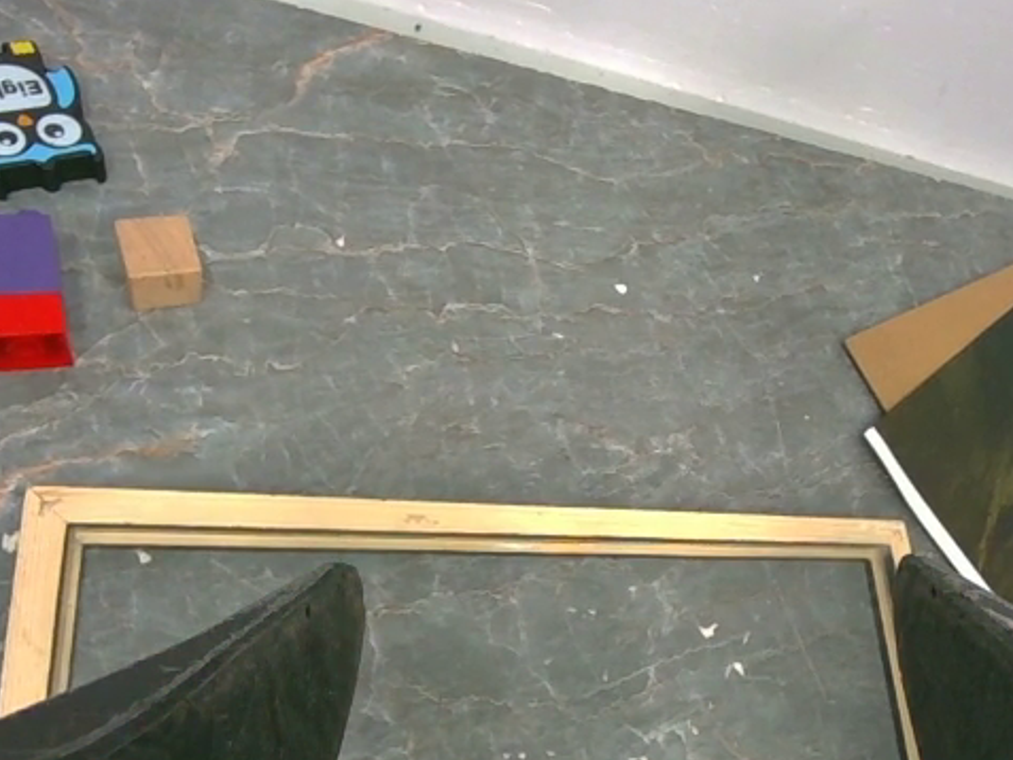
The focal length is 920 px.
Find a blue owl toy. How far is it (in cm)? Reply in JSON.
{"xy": [11, 102], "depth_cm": 40.9}
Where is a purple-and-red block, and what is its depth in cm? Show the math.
Position in the image: (5, 240)
Endpoints: (3, 213), (26, 369)
Size in the image = √((26 - 3)² + (369 - 213)²) = 158 px
Real size ≈ 6.5 cm
Distance from the camera = focal length × real size / size in the image = 920 × 6.5 / 158 = 37.8 cm
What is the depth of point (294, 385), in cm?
43.5
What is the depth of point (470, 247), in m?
0.50
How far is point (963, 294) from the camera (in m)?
0.65
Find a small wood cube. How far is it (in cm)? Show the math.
Position in the image: (156, 240)
Endpoints: (154, 216), (167, 307)
Size in the image = √((167 - 154)² + (307 - 216)²) = 92 px
Real size ≈ 4.0 cm
Distance from the camera = focal length × real size / size in the image = 920 × 4.0 / 92 = 40.0 cm
